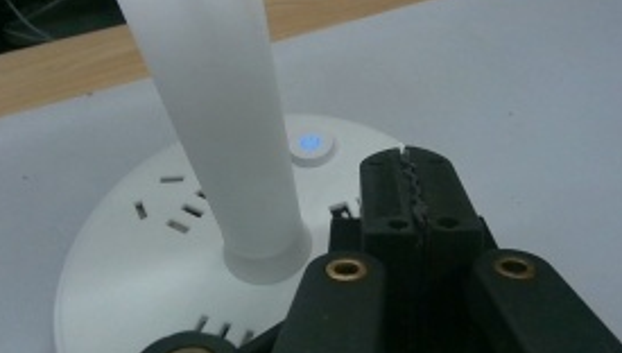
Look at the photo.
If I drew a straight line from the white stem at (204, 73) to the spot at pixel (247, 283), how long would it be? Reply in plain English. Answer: The spot at pixel (247, 283) lies at a distance from the white stem at (204, 73) of about 2.6 inches.
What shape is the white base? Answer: Round, like a disc
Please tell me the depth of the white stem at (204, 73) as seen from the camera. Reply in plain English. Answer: The depth of the white stem at (204, 73) is 3.4 inches.
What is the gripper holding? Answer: Nothing
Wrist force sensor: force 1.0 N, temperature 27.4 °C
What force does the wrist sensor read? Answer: The wrist sensor reads a force of 1.0 N.
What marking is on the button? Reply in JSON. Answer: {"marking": "glowing blue power symbol"}
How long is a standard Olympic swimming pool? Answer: An Olympic swimming pool is 50 metres long.
